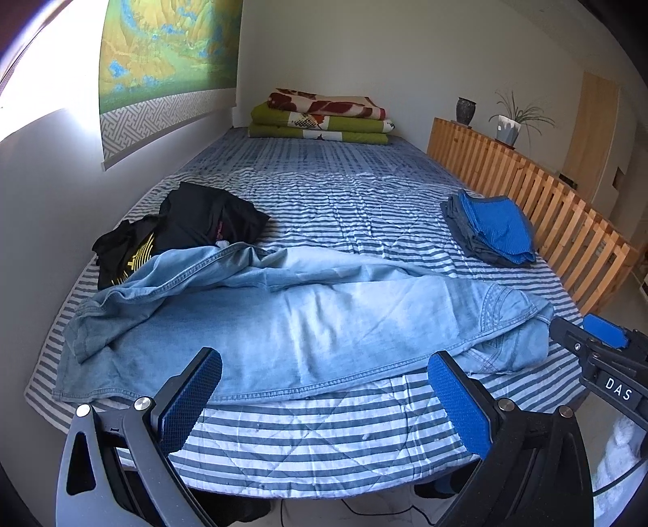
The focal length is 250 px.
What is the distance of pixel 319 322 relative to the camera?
1.372 ft

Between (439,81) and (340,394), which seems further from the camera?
(439,81)

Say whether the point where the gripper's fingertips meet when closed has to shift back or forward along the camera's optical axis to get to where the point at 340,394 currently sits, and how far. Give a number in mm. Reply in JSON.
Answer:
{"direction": "forward", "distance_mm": 210}

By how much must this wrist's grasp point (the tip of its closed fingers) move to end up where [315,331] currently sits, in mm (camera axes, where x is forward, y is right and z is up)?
(278, -18, -59)

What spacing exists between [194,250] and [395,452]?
46.0cm

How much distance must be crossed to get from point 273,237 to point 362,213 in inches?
11.18

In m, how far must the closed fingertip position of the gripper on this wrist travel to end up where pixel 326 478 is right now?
0.251

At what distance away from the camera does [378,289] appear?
1.463ft

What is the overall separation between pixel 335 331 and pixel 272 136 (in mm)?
1593

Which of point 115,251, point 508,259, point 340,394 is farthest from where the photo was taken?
point 508,259

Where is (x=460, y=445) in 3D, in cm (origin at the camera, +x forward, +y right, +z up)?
(26.4, 20.0, -25.2)

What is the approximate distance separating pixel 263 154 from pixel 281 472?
132.2 cm

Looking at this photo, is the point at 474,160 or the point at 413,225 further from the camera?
the point at 474,160

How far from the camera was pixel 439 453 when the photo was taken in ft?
0.850

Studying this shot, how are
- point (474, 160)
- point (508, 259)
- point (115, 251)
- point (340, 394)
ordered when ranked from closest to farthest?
point (340, 394)
point (115, 251)
point (508, 259)
point (474, 160)

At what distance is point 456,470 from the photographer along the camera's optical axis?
0.239 meters

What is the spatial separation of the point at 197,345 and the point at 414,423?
37.0 cm

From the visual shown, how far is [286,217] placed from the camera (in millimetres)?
681

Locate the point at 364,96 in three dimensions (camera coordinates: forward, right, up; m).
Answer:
(1.542, 0.295, 1.383)

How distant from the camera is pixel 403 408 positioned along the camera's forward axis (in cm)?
32.2

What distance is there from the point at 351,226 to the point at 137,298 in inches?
21.35

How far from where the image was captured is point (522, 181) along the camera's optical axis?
0.777 m

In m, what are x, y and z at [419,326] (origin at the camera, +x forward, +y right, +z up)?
(0.409, 0.164, -0.090)

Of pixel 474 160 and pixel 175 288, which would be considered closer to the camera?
pixel 175 288

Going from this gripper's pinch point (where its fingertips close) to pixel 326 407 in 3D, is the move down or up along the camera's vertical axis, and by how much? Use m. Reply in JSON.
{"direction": "down", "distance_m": 0.156}

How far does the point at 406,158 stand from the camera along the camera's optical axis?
1342mm

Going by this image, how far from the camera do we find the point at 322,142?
1.475 m
